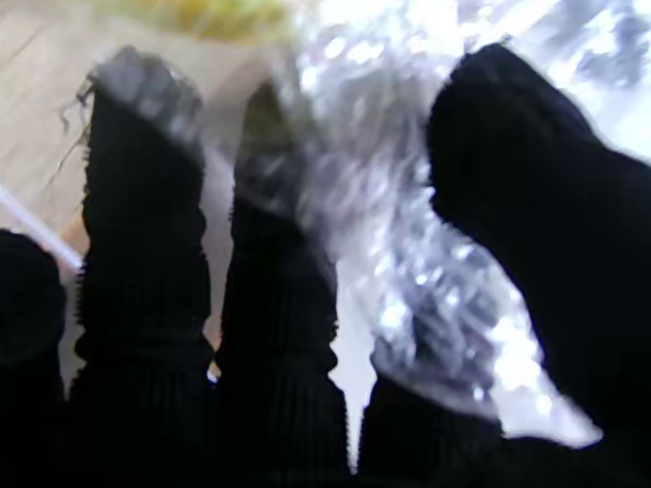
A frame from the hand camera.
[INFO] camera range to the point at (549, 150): 0.07 m
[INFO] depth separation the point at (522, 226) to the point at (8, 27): 0.10 m
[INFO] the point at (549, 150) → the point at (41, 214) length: 0.36 m
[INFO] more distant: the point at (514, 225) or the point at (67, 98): The point at (67, 98)
